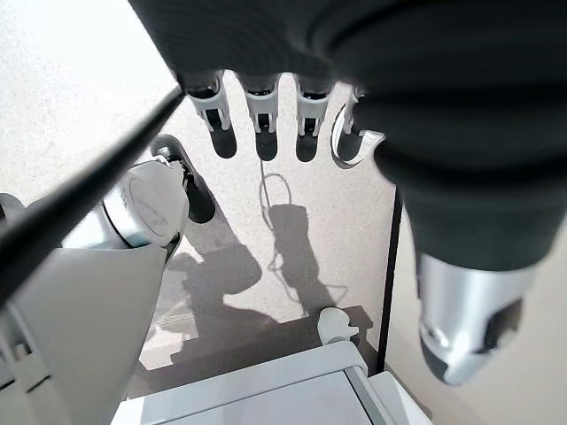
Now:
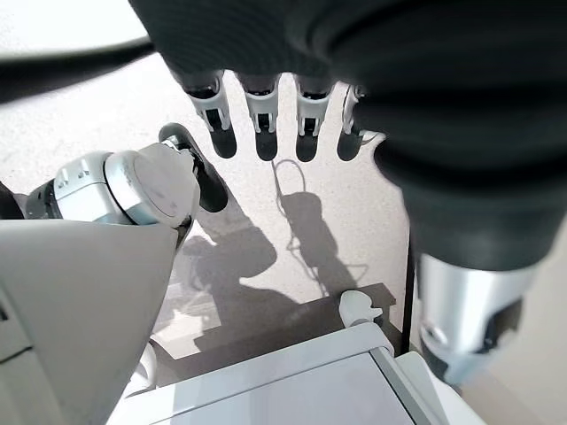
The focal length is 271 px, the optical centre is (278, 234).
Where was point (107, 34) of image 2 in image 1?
[108, 45]
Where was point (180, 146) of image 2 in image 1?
[171, 158]
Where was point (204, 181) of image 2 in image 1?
[193, 193]
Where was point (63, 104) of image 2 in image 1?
[57, 108]
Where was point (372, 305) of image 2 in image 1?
[350, 324]
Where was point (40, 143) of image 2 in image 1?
[29, 144]
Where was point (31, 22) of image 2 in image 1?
[33, 27]
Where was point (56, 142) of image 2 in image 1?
[46, 145]
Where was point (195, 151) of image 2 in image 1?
[186, 164]
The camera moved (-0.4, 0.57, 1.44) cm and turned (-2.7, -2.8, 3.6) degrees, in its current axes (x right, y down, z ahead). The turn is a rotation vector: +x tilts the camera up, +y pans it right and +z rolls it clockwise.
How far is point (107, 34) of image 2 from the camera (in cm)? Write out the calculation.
In image 1: (108, 45)
Lens distortion: small
Without the rotation = (108, 45) rotated by (2.7, 2.8, -3.6) degrees = (109, 42)
Shift in y = 42 - 34 = 8 px, too small to triangulate
Depth ≈ 46.9 cm
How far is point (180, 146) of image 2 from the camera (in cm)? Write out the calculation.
In image 1: (171, 158)
Lens distortion: small
Without the rotation = (171, 158) rotated by (2.7, 2.8, -3.6) degrees = (180, 152)
Shift in y = 152 - 146 = 6 px, too small to triangulate
Depth ≈ 50.1 cm
